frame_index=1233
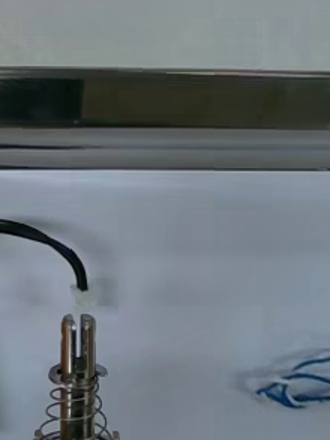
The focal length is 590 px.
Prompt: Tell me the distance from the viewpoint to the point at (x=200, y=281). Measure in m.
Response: 0.162

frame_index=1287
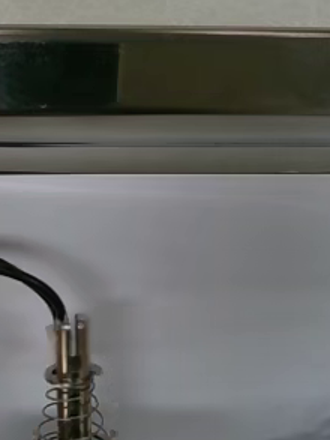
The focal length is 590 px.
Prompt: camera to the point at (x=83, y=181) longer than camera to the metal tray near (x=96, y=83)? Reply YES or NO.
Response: YES

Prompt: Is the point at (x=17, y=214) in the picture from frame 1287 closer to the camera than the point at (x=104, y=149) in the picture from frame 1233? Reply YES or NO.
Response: YES

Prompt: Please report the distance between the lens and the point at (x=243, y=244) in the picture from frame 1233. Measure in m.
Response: 0.163

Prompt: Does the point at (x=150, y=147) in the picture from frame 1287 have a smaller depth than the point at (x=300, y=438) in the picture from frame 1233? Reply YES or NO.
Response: YES

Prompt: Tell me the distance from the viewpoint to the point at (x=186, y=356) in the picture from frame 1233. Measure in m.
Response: 0.165

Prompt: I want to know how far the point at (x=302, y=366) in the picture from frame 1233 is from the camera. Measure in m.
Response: 0.174

